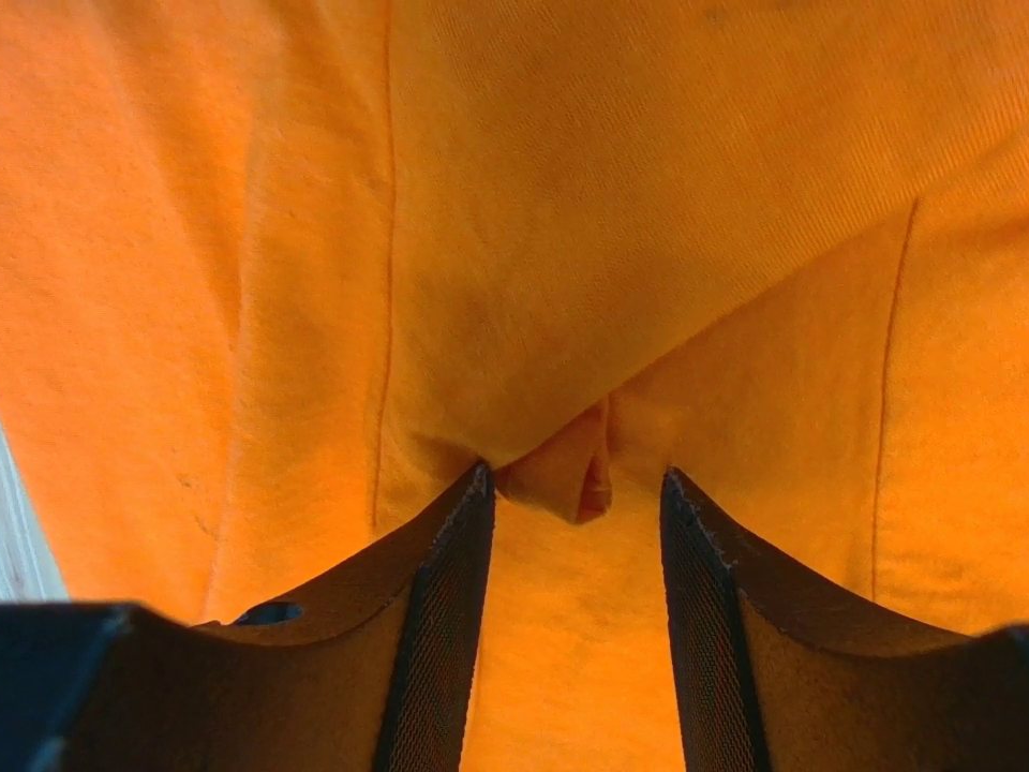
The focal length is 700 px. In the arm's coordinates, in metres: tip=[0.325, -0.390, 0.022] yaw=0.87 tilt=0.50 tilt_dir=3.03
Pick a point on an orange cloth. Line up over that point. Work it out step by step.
Orange cloth: at (809, 250)
Going straight down, the gripper lands at: (575, 481)
Gap right in the picture ≈ 0.040 m
Gap up in the picture ≈ 0.055 m
Picture right, in the arm's axes = (cos(yaw), sin(yaw)) = (cos(0.87), sin(0.87)) = (0.645, 0.764)
Picture up, in the arm's axes = (-sin(yaw), cos(yaw)) = (-0.764, 0.645)
Move = gap right * picture right + gap up * picture up = 0.040 * (0.645, 0.764) + 0.055 * (-0.764, 0.645) = (-0.016, 0.066) m
New position = tip + move = (0.325, -0.390) + (-0.016, 0.066) = (0.309, -0.324) m
Distance to move = sqrt((-0.016)^2 + 0.066^2) = 0.068 m
Lined up before moving (within 0.02 m)? 0.068 >= 0.02, so no
